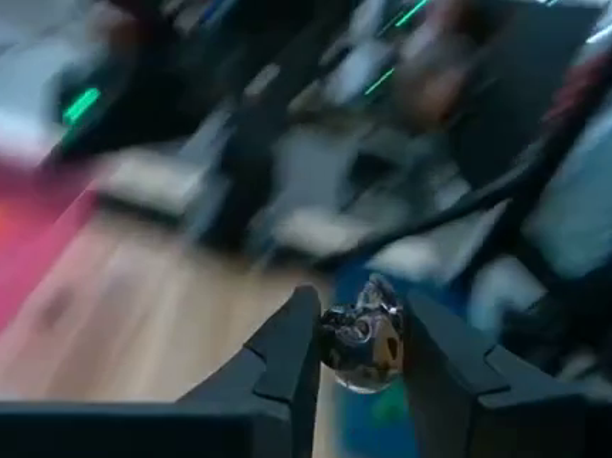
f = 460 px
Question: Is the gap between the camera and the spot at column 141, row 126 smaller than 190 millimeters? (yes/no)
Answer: No.

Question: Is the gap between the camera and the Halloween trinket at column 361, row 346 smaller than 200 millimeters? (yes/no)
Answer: Yes.

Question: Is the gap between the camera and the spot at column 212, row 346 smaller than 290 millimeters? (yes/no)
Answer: No.

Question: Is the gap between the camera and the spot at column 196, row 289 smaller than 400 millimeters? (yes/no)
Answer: No.

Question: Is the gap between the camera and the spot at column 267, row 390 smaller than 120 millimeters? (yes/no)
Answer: Yes.

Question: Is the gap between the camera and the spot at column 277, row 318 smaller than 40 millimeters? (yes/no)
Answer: No.

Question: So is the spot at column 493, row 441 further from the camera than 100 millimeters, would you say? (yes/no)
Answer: No.

